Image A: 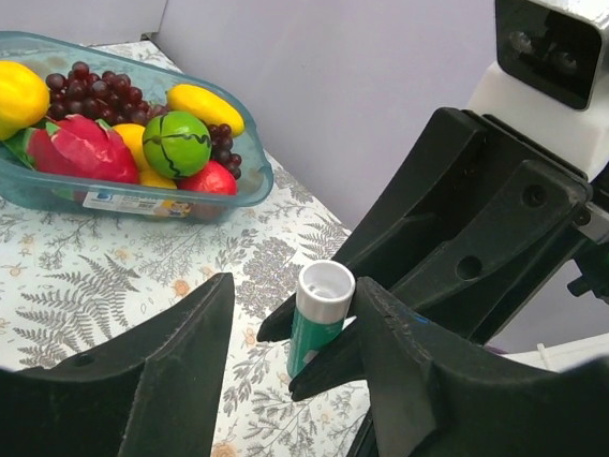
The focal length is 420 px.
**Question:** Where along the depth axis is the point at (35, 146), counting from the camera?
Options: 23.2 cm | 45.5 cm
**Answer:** 45.5 cm

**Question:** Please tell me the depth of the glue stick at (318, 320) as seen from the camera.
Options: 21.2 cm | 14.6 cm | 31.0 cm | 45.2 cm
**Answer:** 14.6 cm

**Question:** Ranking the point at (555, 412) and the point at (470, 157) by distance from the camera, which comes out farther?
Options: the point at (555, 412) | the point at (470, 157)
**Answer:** the point at (470, 157)

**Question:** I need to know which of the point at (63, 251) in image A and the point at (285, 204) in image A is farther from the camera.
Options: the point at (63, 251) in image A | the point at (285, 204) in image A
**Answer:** the point at (285, 204) in image A

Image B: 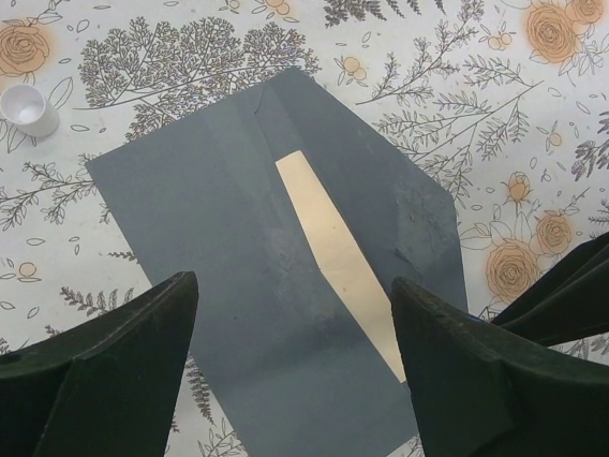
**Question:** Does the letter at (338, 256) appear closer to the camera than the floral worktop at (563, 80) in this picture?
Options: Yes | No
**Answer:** Yes

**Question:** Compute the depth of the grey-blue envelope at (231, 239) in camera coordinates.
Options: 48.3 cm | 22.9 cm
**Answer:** 22.9 cm

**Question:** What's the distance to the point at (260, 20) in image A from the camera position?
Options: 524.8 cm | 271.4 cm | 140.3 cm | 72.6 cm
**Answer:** 72.6 cm

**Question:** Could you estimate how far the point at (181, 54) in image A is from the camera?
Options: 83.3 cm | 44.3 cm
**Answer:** 83.3 cm

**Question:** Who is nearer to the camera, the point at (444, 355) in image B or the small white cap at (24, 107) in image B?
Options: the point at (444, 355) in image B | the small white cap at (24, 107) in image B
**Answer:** the point at (444, 355) in image B

